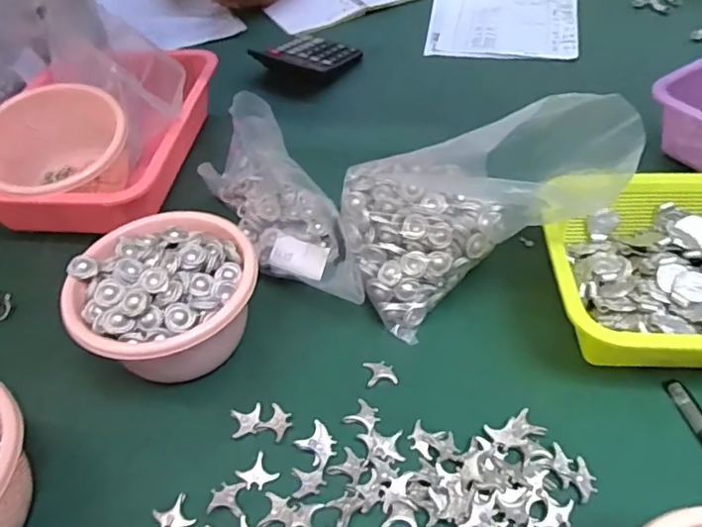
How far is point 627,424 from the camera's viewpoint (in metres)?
0.42

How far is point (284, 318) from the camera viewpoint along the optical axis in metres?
0.51

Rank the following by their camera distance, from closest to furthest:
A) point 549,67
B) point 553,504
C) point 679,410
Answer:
point 553,504 → point 679,410 → point 549,67

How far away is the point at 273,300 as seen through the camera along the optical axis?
20.49 inches

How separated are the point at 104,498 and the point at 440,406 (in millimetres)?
256

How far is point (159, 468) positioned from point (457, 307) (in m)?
0.28

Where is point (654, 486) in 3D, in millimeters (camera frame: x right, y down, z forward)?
(211, 155, 385)

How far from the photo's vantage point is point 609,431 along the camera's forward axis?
0.41 meters

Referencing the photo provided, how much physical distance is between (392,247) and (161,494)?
25.9 cm

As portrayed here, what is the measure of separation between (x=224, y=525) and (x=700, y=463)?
0.34 metres

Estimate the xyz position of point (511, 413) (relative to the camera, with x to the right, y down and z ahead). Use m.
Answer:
(0.124, 0.116, 0.428)

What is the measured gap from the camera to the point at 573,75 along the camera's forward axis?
78.7 centimetres

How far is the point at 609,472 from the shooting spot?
0.39 metres

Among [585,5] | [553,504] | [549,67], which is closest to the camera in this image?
[553,504]

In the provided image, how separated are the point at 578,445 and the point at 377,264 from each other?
0.21 meters

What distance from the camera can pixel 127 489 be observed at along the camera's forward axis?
39.9cm

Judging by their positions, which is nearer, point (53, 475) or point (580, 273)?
point (53, 475)

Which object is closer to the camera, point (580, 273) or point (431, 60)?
point (580, 273)

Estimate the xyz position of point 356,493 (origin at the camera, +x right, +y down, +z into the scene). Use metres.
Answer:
(0.004, 0.163, 0.393)

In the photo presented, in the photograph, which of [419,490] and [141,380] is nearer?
[419,490]

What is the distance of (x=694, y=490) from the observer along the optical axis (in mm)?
380

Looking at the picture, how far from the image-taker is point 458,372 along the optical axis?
18.10 inches

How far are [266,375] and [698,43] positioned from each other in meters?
0.77
